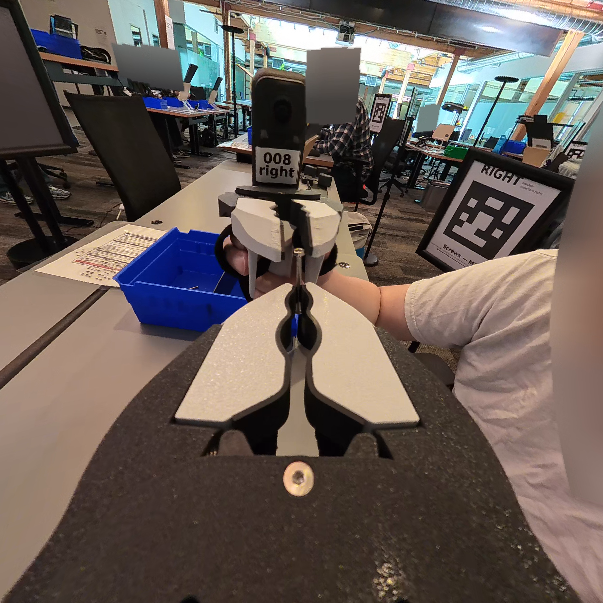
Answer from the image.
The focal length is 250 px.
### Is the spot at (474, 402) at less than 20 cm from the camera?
No.

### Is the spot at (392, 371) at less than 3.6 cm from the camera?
No.

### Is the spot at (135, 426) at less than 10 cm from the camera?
Yes.

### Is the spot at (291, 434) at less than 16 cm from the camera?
No.

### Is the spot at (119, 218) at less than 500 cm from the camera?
Yes.

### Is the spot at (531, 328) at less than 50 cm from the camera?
Yes.

